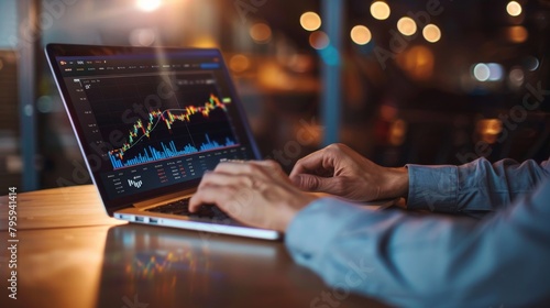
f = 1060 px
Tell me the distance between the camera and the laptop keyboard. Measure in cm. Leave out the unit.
139

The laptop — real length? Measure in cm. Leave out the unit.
39

